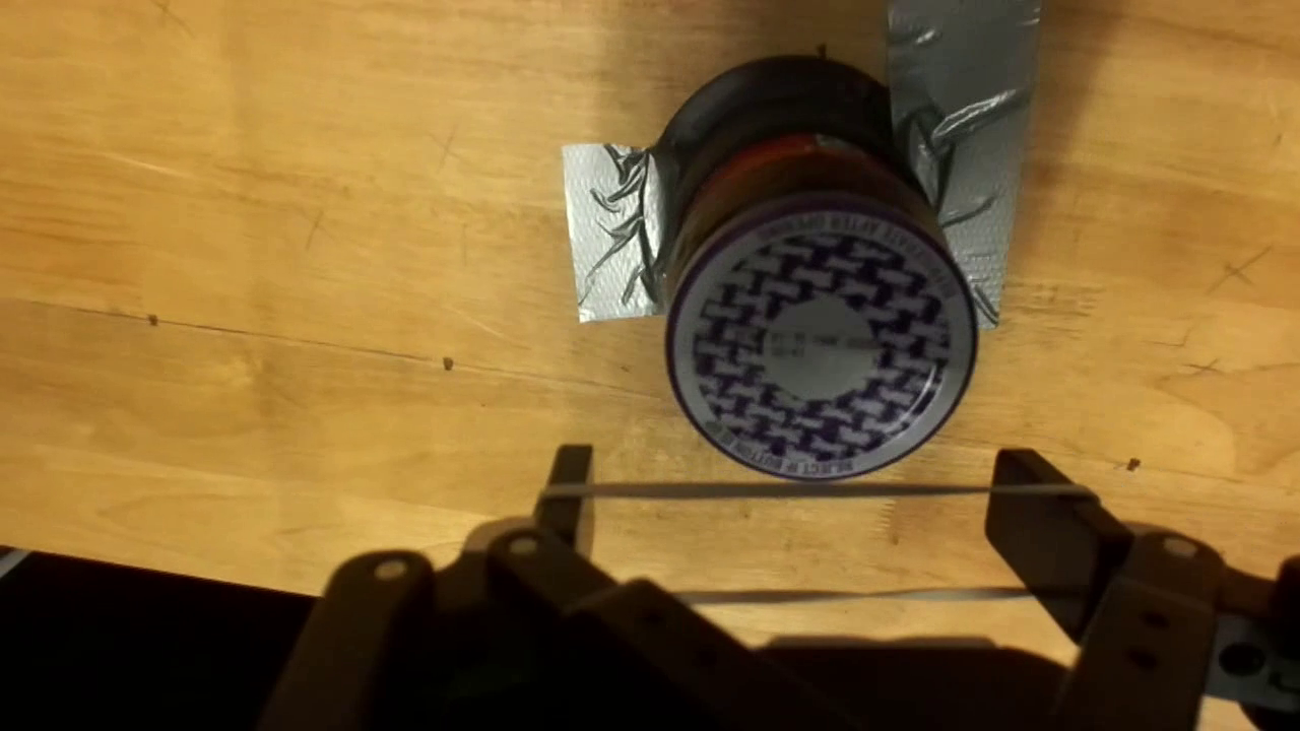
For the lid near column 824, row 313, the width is 6 centimeters.
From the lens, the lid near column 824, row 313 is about 15 centimeters away.
